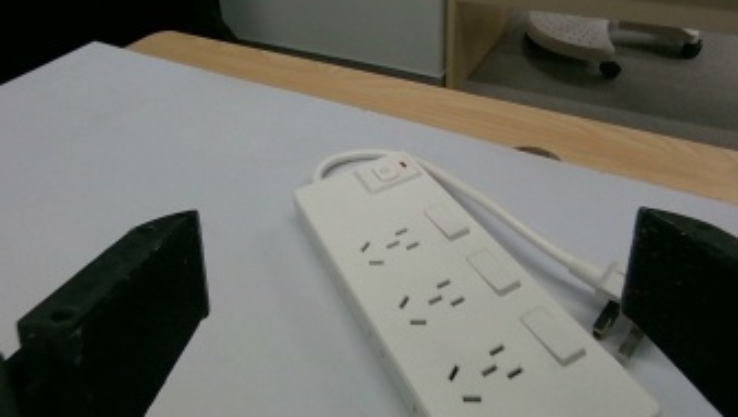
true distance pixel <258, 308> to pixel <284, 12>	166 cm
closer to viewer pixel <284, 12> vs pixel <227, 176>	pixel <227, 176>
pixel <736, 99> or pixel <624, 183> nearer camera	pixel <624, 183>
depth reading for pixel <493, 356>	22 cm
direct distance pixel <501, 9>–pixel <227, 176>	177 cm
